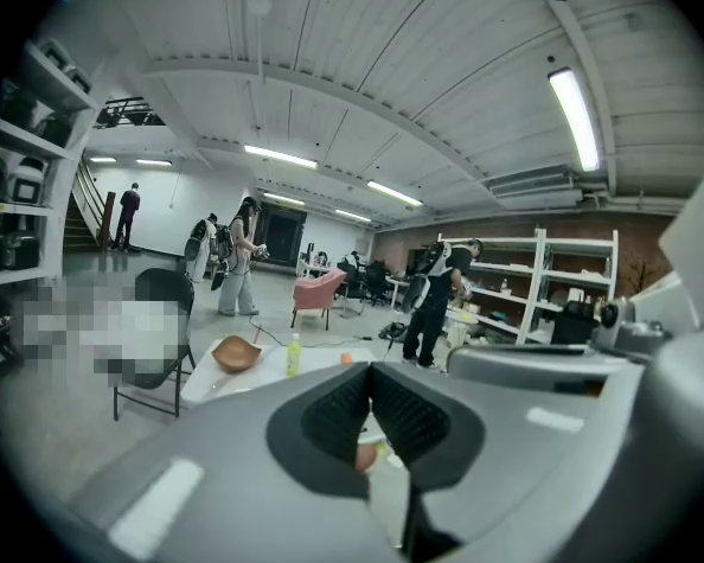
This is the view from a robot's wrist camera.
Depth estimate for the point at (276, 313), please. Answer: 2.70 meters.
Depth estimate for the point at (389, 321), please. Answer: 3.40 meters.
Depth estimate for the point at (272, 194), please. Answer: 4.68 meters.
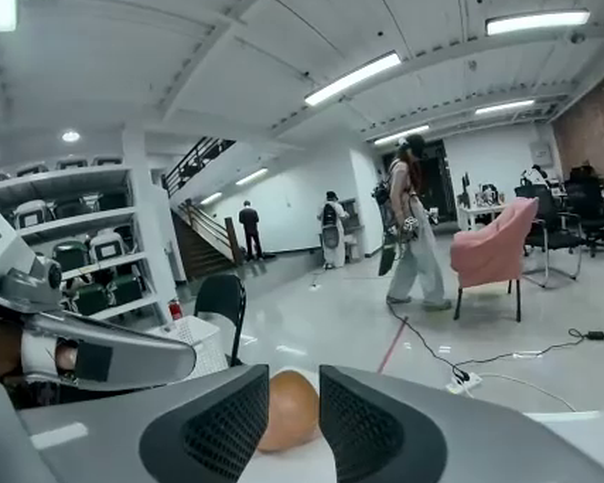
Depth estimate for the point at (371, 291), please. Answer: 2.48 meters.
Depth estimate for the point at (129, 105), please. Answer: 1.94 meters.
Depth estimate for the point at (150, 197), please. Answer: 2.10 meters.
